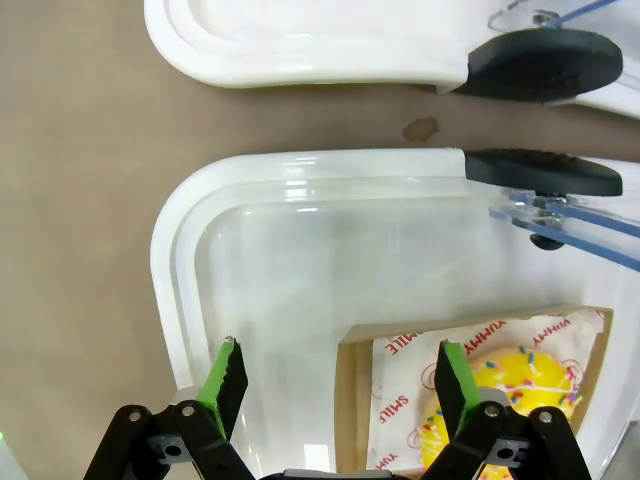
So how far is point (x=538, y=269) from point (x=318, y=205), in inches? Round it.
5 in
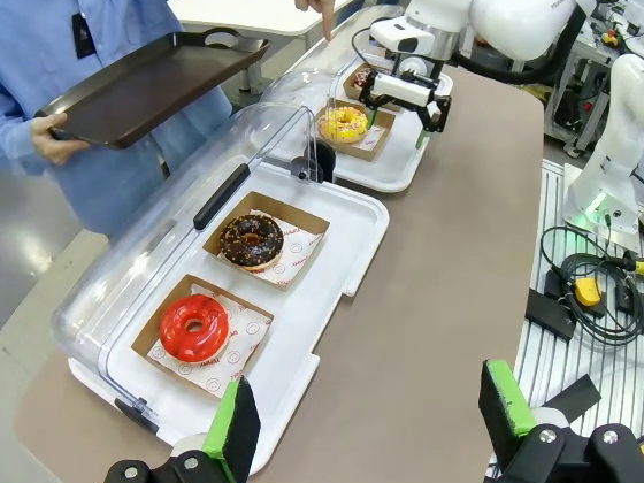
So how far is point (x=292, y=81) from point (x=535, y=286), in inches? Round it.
24 in
